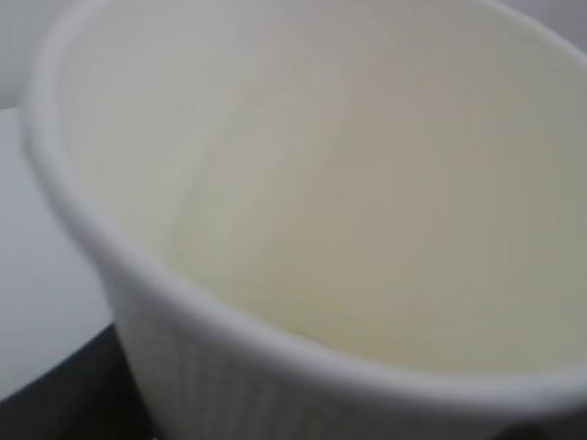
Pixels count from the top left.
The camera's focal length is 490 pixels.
Question: Which one is more in the foreground, point 68,326 or point 31,238?
Answer: Point 68,326.

Question: Depth reading at point 26,340?
Answer: 195 millimeters.

Question: Is point 32,310 more distant from the camera than 140 millimeters?
Answer: Yes.

Question: In the actual world, point 81,287 is how far from point 68,326?
Answer: 22 millimeters.

